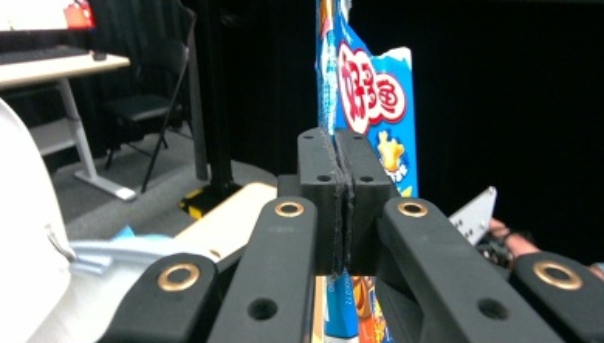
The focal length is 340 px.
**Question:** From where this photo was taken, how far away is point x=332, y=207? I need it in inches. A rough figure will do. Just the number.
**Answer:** 3

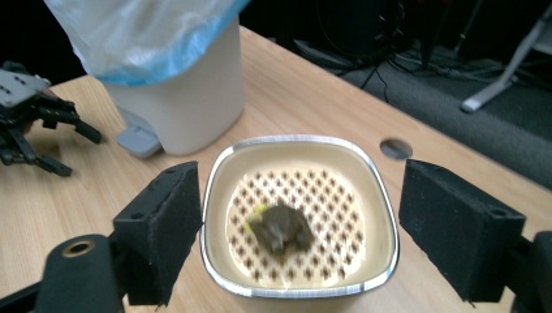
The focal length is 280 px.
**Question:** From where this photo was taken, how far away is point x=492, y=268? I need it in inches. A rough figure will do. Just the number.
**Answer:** 3

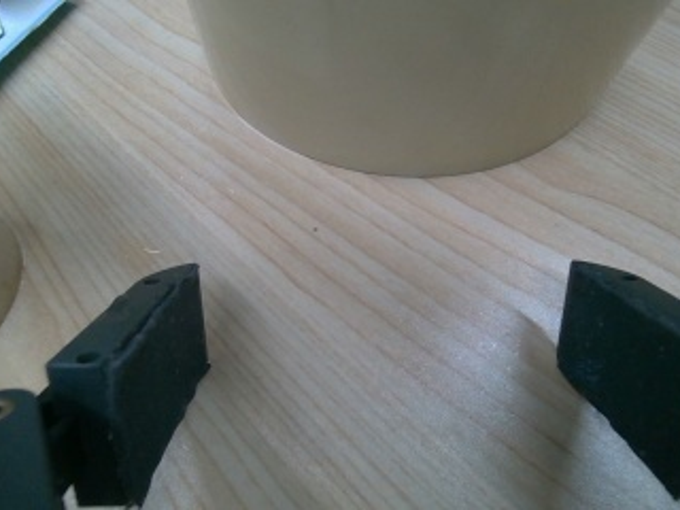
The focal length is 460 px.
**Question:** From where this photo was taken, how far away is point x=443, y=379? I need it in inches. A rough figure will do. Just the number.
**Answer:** 4

